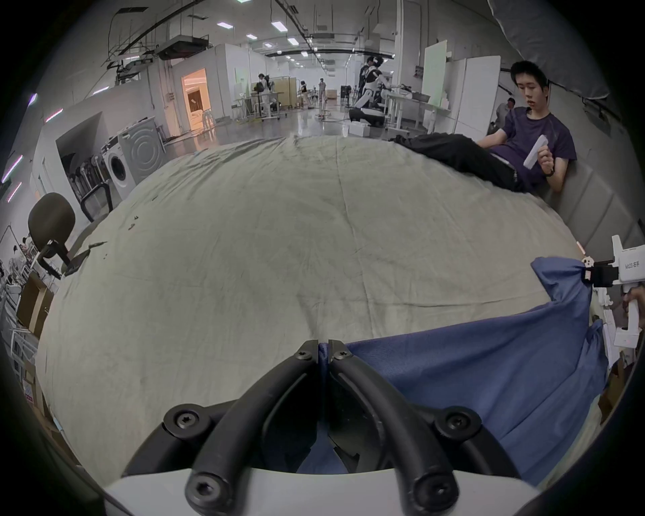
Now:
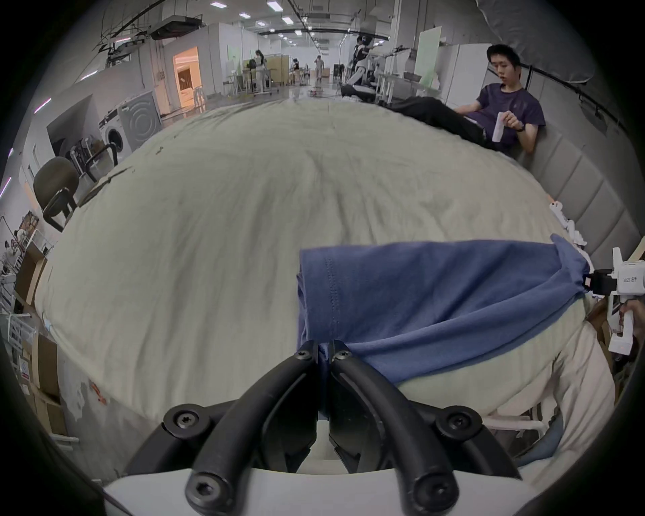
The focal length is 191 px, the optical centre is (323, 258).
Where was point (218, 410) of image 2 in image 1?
on the gripper
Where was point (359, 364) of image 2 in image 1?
on the gripper
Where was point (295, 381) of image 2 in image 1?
on the gripper
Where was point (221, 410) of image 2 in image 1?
on the gripper
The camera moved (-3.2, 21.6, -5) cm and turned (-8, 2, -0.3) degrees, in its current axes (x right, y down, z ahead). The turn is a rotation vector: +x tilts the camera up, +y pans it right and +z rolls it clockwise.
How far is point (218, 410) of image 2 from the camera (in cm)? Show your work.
In image 1: it moves with the camera, so can't triangulate
Estimated depth ≈ 5.0 cm
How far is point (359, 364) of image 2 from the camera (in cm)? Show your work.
In image 1: it moves with the camera, so can't triangulate
Estimated depth ≈ 7.8 cm
